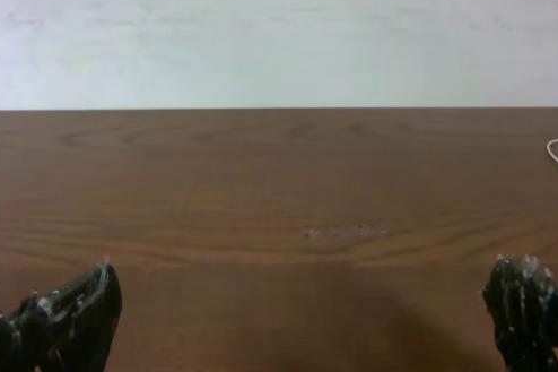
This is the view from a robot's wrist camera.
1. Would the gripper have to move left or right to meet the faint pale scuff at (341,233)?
right
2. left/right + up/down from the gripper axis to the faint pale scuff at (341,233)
right by 0.043 metres / down by 0.136 metres
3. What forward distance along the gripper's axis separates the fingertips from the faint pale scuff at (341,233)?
approximately 0.226 metres
